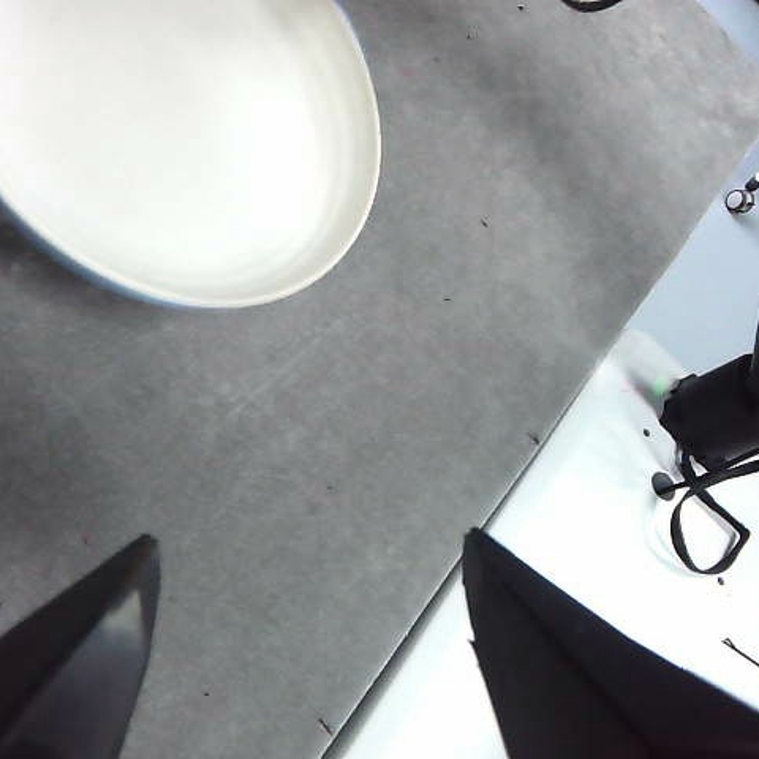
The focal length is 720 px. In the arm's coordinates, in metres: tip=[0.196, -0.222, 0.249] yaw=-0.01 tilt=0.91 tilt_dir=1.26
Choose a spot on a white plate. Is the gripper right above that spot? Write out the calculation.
White plate: at (184, 146)
Spot straight below the gripper: (130, 686)
Gap right in the picture ~ -0.011 m (measured in the arm's xy plane; from this camera angle, the point appears right of the landing spot)
Gap up in the picture ~ 0.249 m
Picture right, in the arm's axes = (cos(yaw), sin(yaw)) = (cos(-0.01), sin(-0.01)) = (1.000, -0.010)
Picture up, in the arm's axes = (-sin(yaw), cos(yaw)) = (0.010, 1.000)
Move = gap right * picture right + gap up * picture up = -0.011 * (1.000, -0.010) + 0.249 * (0.010, 1.000) = (-0.009, 0.249) m
New position = tip + move = (0.196, -0.222) + (-0.009, 0.249) = (0.187, 0.027) m
Length of the move = sqrt((-0.009)**2 + 0.249**2) = 0.249 m
Lined up (within 0.02 m)? 0.249 >= 0.02, so no
